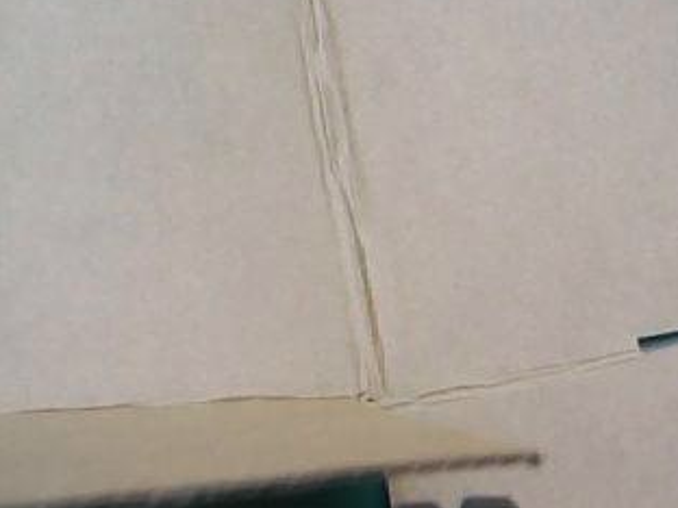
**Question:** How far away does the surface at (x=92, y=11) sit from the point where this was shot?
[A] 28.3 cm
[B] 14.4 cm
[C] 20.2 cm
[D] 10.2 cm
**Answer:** [A] 28.3 cm

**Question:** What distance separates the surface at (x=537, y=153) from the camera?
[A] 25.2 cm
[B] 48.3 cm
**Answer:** [A] 25.2 cm

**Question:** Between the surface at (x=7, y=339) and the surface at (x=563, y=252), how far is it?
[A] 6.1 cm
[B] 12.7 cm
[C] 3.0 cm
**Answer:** [B] 12.7 cm

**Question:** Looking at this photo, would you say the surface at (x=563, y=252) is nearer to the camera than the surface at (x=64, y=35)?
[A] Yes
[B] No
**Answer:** [A] Yes

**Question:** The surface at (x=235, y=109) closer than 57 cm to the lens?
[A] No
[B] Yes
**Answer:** [B] Yes

